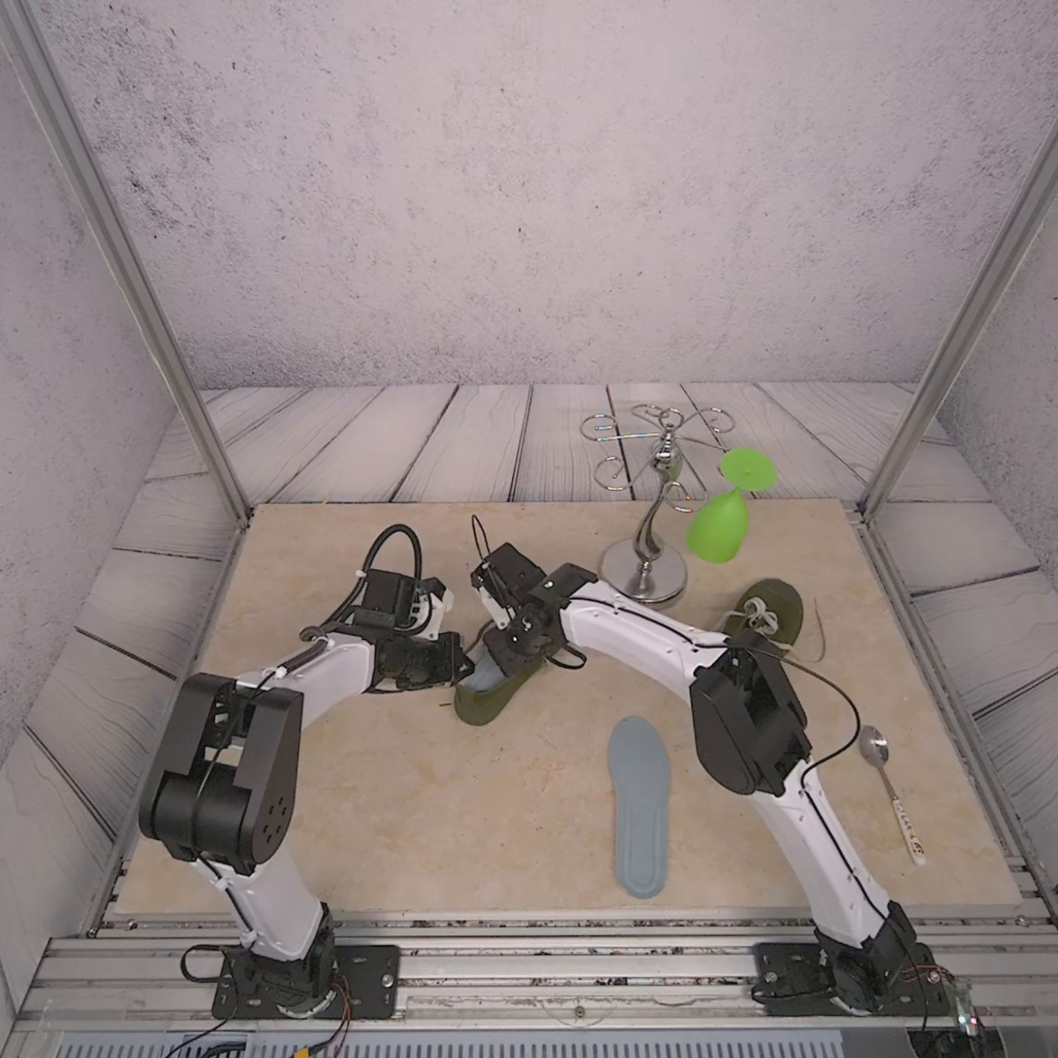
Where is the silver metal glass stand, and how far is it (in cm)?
(655, 445), 92.4 cm
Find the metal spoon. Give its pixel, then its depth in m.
(916, 852), 0.828 m
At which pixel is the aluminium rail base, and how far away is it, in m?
(533, 969), 0.761 m
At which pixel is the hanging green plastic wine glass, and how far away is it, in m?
(718, 526), 0.966 m
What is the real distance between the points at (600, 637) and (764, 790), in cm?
20.7
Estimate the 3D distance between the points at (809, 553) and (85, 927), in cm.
120.5
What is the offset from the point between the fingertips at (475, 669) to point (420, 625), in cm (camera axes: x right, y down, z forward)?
-6.4, -7.3, -9.6
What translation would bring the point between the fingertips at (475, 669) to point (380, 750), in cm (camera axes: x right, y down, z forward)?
-13.3, 11.2, -1.4
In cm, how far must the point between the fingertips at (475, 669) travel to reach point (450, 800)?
17.8
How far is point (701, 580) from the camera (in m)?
1.129
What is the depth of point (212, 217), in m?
0.883
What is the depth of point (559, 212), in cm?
88.3
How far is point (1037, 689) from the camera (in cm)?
88.4
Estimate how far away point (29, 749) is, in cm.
73.5
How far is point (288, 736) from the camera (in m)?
0.500
